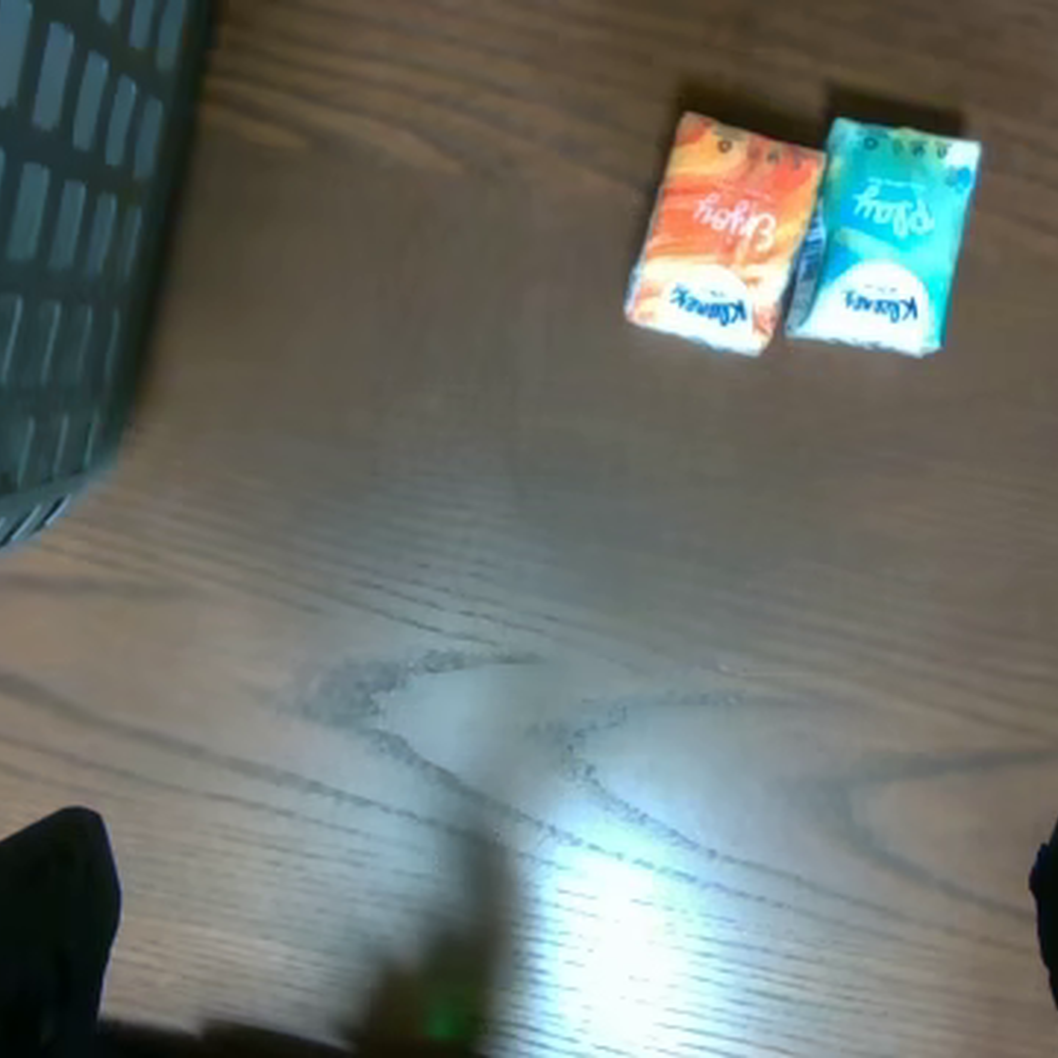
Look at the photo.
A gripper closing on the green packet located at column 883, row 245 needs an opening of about 5.0 cm.
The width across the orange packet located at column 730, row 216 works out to 5.2 cm.
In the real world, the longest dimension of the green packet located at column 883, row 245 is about 7.3 cm.
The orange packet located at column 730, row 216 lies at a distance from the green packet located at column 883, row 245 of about 5.3 cm.
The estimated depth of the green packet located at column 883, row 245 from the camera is 32.8 cm.
